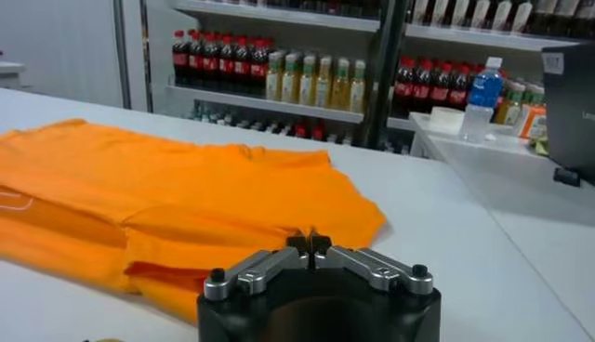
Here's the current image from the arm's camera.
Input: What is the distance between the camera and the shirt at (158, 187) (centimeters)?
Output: Around 37 cm
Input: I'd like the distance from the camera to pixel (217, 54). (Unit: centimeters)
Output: Around 131 cm
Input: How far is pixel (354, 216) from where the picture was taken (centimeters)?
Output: Around 36 cm
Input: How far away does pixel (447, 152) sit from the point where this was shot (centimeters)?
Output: Around 68 cm
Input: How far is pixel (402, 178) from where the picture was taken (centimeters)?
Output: Around 49 cm
